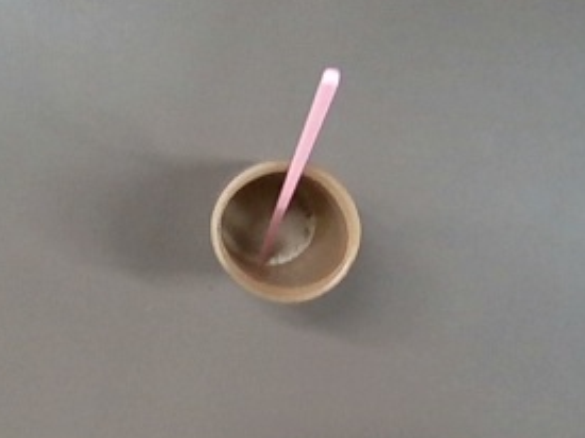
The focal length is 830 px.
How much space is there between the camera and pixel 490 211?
61.0 cm

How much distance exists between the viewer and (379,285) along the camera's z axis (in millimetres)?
605

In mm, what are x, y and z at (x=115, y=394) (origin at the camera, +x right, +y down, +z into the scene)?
(-130, 129, 588)

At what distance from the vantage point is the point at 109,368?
1.925 feet

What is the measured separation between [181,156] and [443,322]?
0.223 metres

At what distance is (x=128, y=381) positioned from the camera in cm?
58.9

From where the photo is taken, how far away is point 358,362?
60.7cm

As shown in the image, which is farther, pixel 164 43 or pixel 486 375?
pixel 486 375

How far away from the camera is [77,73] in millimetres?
572

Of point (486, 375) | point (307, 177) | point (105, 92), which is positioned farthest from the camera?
point (486, 375)

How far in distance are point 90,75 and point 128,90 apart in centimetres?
2.8

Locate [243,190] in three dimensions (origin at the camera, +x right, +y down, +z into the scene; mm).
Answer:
(-32, -18, 535)

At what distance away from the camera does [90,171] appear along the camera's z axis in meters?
0.577

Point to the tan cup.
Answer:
[288, 234]

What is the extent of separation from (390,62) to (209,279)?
0.194 meters

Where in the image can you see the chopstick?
(305, 154)

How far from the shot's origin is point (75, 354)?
0.583 metres

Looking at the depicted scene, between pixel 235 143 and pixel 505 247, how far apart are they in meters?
0.206

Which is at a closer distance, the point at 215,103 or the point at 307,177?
the point at 307,177
